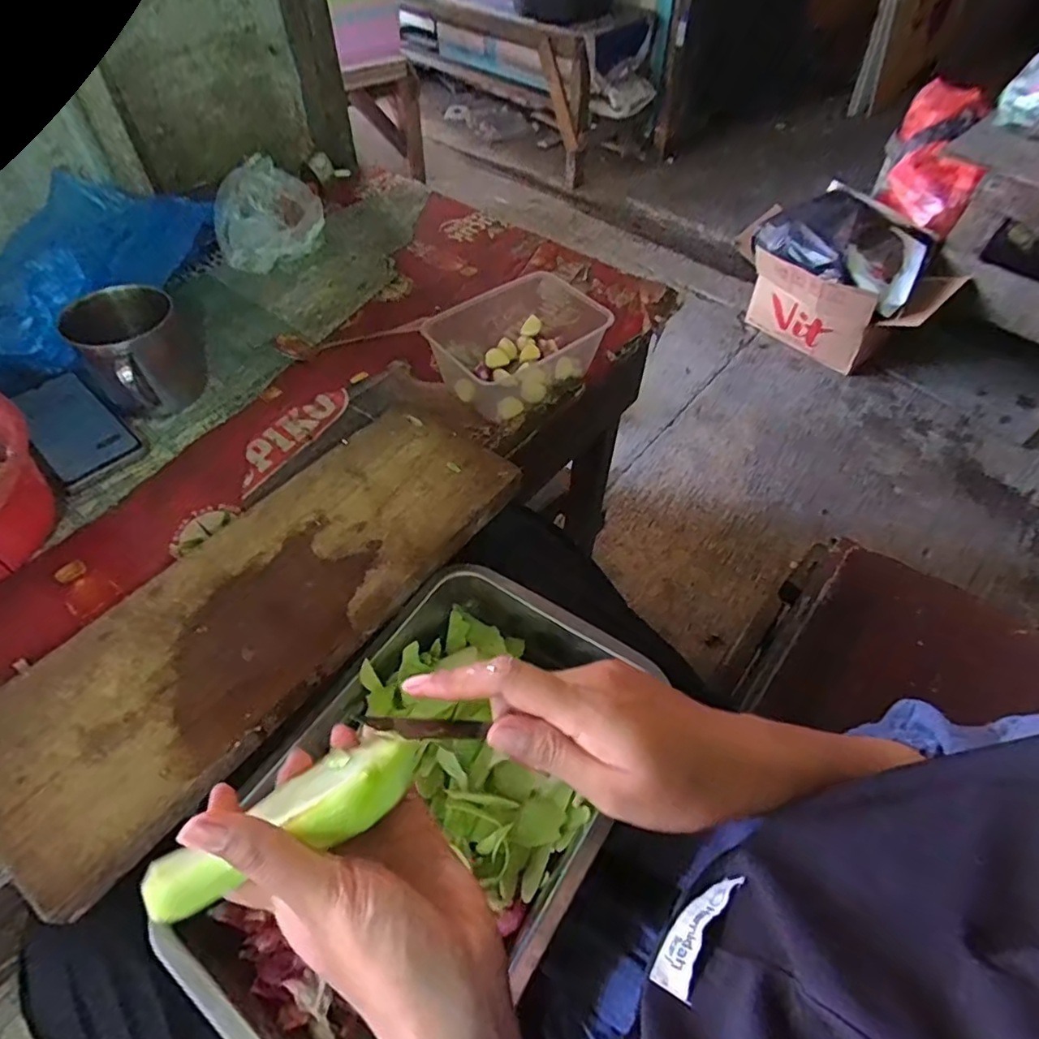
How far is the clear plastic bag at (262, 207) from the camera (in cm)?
76.5
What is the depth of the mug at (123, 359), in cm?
56.8
